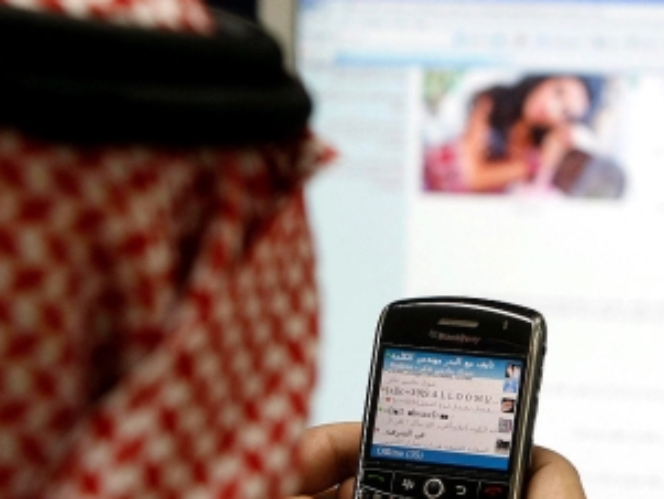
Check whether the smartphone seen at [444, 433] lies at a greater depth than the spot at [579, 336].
no
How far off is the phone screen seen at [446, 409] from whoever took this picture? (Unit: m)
0.57 metres
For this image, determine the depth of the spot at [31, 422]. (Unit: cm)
38 centimetres
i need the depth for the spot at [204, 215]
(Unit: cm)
40 centimetres
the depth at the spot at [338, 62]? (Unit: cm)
72 centimetres
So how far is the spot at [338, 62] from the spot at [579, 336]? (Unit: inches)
6 inches
